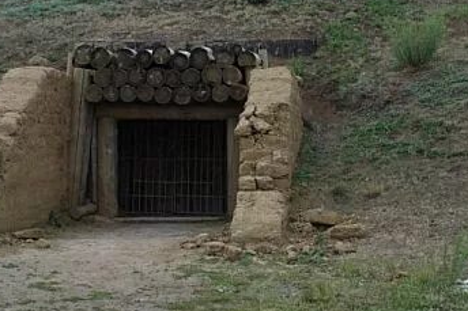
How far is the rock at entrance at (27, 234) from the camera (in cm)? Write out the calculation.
Edges: (12, 234), (46, 234)
True size: about 36.0 cm
Apparent size = 46 - 12 = 34 px
Focal length: about 1090 px
Depth = focal length * true size / apparent size = 1090 * 36.0 / 34 = 1154.1 cm
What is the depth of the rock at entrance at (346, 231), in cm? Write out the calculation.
Edges: (326, 233), (367, 228)
True size: about 39.9 cm
Apparent size = sqrt((367 - 326)^2 + (233 - 228)^2) = 41 px
Depth = focal length * true size / apparent size = 1090 * 39.9 / 41 = 1060.8 cm
